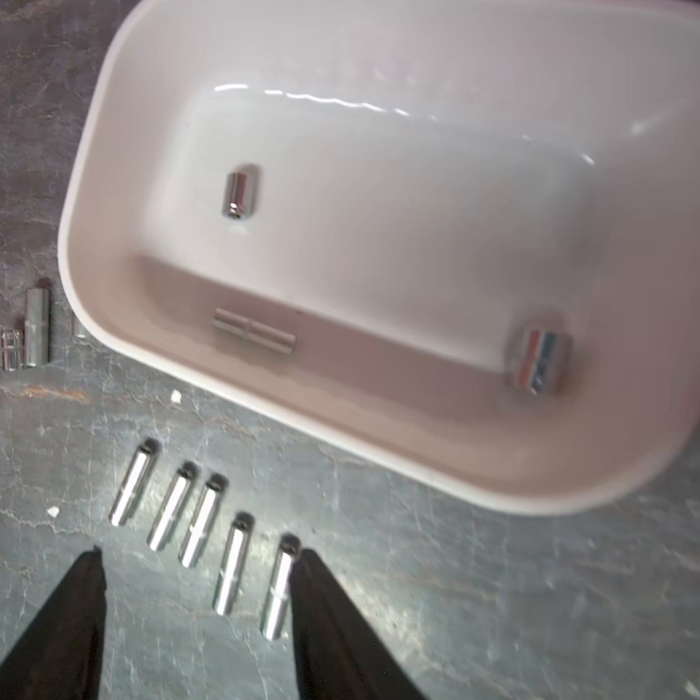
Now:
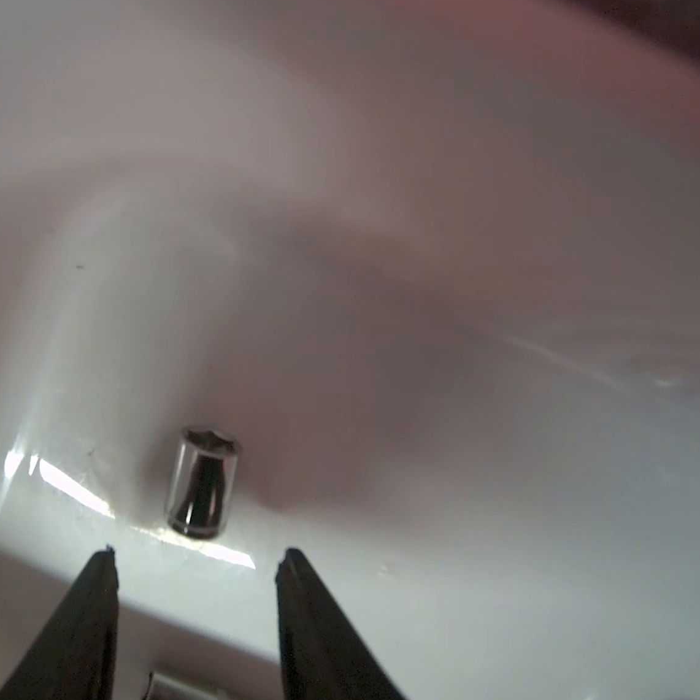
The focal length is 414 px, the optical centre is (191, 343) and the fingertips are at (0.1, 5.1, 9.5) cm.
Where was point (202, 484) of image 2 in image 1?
[237, 190]
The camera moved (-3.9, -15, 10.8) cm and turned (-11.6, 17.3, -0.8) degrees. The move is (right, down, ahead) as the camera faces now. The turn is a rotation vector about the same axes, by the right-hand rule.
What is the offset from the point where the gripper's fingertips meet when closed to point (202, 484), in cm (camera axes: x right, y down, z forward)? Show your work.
Match in image 1: (237, 190)
Lens distortion: small, but non-square pixels can throw off triangulation
Depth by eye ~ 10.7 cm
Right of the camera ~ 0.3 cm
Down from the camera ~ 3.4 cm
Offset = (right, down, depth) - fingertips = (0.3, 3.4, 10.7) - (0.1, 5.1, 9.5) = (0.2, -1.7, 1.2) cm
Is that point where the fingertips would close? no
